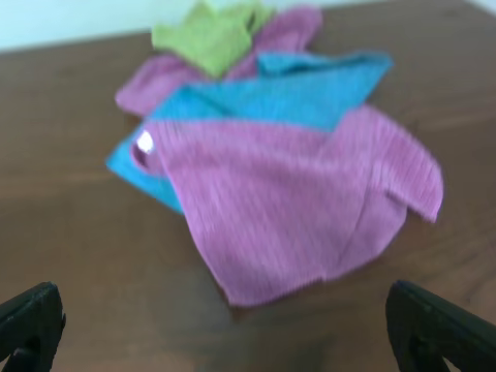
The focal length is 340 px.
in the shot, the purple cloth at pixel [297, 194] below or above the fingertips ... Above.
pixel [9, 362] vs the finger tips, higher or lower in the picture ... Lower.
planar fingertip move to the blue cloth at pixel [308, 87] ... 0.09m to the right; 0.02m up.
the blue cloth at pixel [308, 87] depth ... 0.35m.
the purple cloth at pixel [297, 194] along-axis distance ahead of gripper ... 0.17m.
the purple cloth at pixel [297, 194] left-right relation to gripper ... Right.
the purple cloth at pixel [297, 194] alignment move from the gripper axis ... 0.06m to the right; 0.05m down.
